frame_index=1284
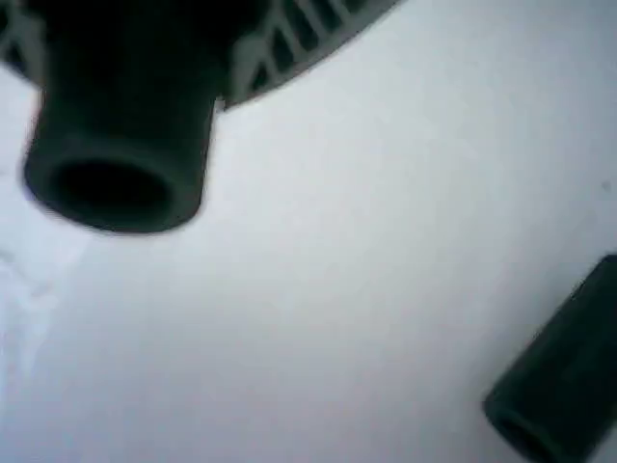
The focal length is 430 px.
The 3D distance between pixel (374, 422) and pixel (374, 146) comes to 13.1cm.
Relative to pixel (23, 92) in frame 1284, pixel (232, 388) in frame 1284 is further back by 3.0cm.
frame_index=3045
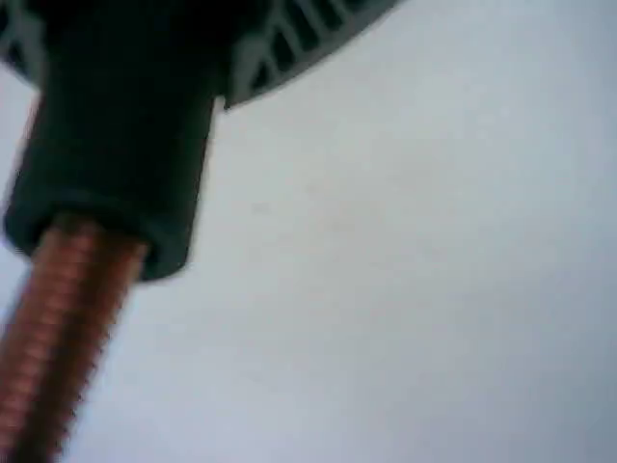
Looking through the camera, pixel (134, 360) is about 20.2cm away.
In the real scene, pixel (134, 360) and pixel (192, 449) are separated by 4.9cm, point to point.
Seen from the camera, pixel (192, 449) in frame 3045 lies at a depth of 18.4cm.
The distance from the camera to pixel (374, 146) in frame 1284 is 18.5cm.
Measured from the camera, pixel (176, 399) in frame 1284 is 20.2cm away.
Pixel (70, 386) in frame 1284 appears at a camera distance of 19.7cm.
